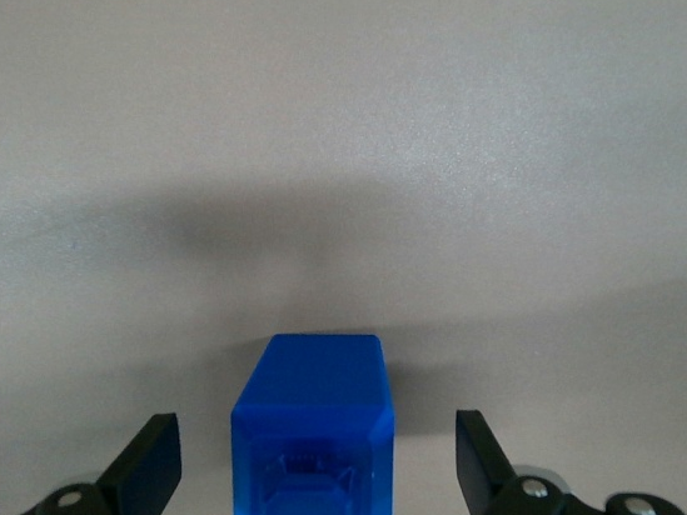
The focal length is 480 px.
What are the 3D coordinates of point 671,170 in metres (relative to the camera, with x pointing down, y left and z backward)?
(-0.036, -0.136, -0.195)

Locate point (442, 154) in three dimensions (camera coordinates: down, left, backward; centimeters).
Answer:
(-4.2, -4.1, -19.6)

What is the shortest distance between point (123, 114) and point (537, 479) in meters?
0.195

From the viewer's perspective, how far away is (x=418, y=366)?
0.207m

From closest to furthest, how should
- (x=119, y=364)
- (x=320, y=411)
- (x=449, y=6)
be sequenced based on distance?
(x=320, y=411)
(x=449, y=6)
(x=119, y=364)

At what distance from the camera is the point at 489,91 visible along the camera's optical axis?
0.633 feet

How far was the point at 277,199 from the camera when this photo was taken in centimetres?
20.1

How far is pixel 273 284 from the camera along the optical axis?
0.205 meters

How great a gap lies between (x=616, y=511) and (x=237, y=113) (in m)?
0.179

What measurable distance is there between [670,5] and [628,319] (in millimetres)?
129

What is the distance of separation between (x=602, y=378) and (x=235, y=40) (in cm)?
21.0

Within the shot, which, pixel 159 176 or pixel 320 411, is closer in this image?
pixel 320 411

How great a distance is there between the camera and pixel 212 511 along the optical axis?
0.218 meters

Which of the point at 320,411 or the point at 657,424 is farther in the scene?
the point at 657,424

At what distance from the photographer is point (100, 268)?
20.6 cm

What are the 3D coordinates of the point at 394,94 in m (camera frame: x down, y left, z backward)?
(-0.067, -0.021, -0.194)

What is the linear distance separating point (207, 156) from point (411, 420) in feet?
0.466

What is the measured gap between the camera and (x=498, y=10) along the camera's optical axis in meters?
0.189

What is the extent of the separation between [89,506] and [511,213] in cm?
17.1

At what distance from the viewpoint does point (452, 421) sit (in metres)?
0.210

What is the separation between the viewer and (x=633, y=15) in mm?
188

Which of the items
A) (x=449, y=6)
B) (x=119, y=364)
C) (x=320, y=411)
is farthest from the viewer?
(x=119, y=364)
